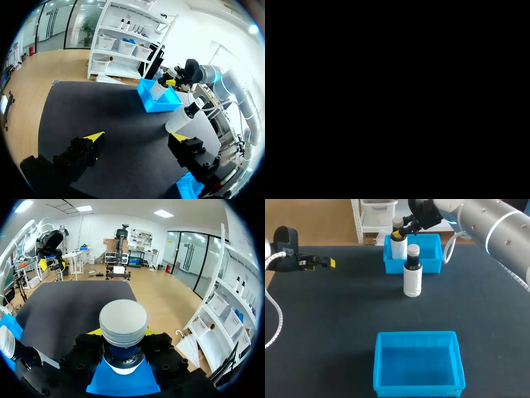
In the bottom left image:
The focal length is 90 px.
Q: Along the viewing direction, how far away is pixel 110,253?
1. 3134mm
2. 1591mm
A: 1
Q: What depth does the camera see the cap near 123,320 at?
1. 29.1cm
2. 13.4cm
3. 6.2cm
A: 3
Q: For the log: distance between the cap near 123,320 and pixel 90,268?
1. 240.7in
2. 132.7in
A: 2
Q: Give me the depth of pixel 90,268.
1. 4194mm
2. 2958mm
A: 2
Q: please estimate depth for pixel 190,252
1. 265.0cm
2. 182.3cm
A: 1
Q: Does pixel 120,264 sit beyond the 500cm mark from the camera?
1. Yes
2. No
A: 2
